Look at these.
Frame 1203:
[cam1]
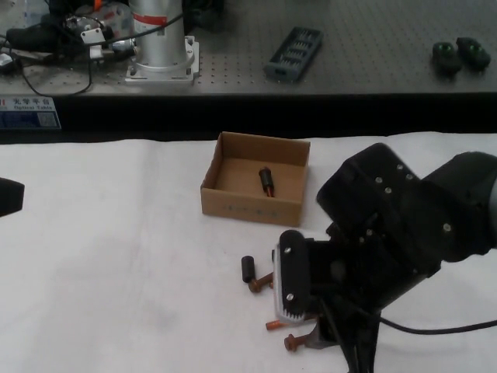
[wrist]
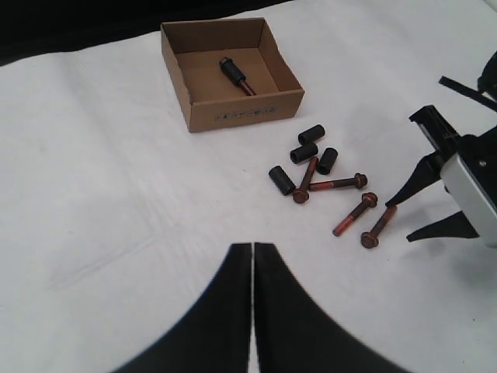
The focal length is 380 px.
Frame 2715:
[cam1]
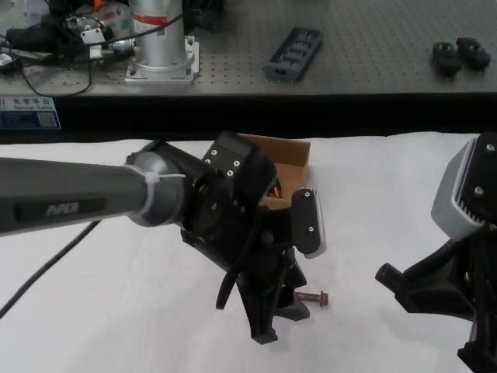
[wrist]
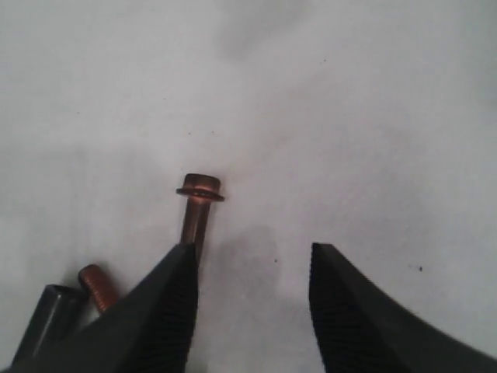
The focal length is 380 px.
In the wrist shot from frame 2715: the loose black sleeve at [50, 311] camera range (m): 0.14
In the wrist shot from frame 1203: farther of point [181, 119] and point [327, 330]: point [181, 119]
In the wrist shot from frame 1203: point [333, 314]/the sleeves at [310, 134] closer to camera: point [333, 314]
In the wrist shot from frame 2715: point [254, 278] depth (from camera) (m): 0.15
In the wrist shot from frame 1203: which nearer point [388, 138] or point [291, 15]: point [388, 138]
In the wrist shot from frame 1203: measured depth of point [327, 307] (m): 0.39
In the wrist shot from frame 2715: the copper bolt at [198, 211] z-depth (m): 0.15
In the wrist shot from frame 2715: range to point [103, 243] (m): 0.16
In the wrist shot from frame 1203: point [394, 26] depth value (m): 0.67
